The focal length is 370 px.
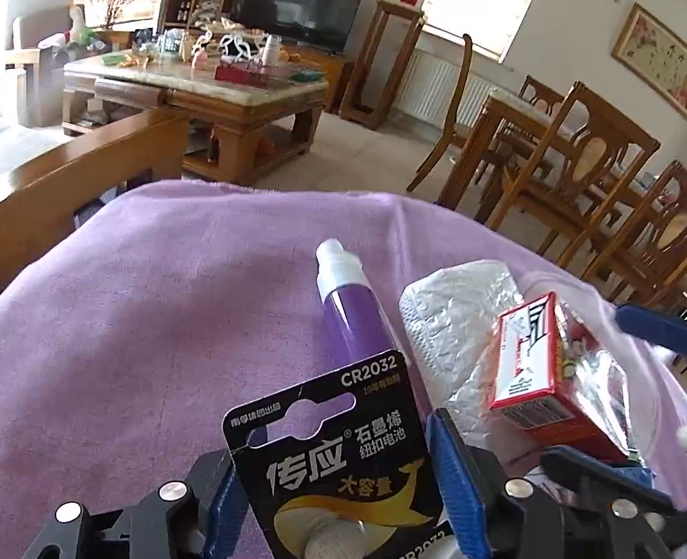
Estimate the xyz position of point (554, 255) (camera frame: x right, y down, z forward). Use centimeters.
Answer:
(130.1, -18.4, 205.4)

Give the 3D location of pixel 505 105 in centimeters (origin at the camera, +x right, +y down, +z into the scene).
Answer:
(70.4, -79.5, 142.5)

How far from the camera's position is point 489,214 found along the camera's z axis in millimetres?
1943

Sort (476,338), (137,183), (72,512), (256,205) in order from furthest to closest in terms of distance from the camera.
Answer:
1. (137,183)
2. (256,205)
3. (476,338)
4. (72,512)

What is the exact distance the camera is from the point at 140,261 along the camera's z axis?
0.524 feet

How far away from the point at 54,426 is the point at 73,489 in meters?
0.03

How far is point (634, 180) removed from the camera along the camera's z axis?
1316 millimetres

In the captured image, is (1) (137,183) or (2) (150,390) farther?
(1) (137,183)

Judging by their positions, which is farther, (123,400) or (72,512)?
(123,400)

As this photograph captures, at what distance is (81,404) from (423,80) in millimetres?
3315

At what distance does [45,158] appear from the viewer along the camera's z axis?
0.51m

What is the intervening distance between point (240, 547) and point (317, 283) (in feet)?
0.40

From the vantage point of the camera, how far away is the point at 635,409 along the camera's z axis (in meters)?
0.19

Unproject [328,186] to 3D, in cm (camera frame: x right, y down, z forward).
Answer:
(-7.4, -46.4, 183.3)

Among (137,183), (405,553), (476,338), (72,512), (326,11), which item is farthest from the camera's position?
(326,11)

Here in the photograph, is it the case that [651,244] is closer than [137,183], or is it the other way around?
[137,183]

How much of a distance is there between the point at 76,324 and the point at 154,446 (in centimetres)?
6.4

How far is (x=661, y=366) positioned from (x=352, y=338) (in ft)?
0.97

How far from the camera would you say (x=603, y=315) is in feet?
0.83

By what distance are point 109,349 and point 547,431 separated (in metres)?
0.18

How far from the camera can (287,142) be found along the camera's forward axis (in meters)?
1.89

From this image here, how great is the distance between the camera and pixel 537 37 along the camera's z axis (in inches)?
91.98

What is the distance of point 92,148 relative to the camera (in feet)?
1.84
